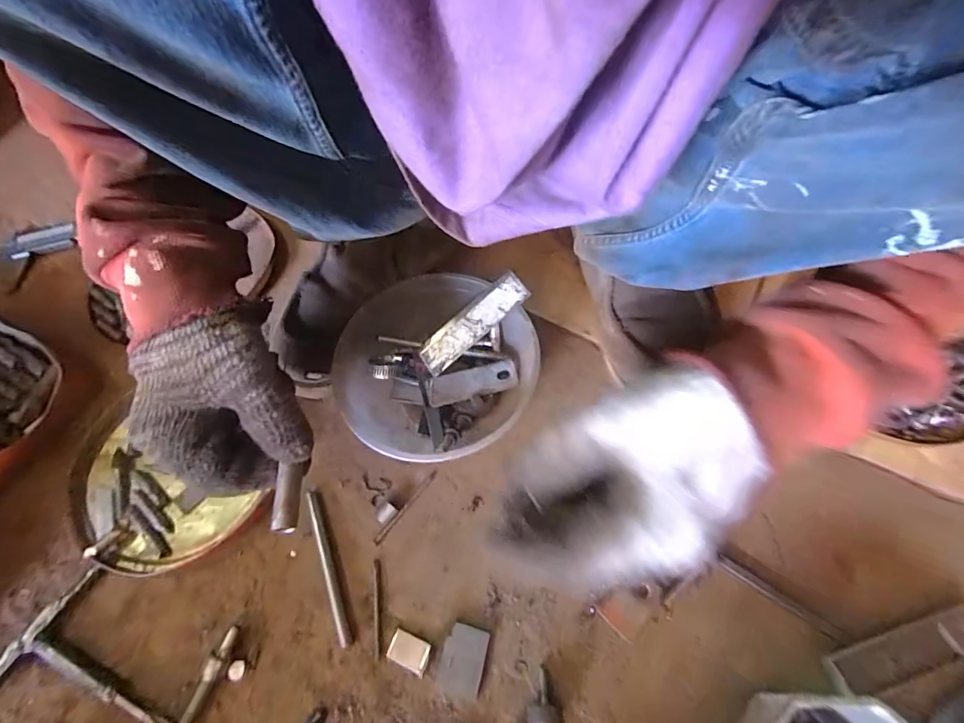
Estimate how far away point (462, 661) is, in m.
0.320
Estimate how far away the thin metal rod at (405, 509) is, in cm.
38.1
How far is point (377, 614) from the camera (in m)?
0.339
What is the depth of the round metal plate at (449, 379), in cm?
39.2
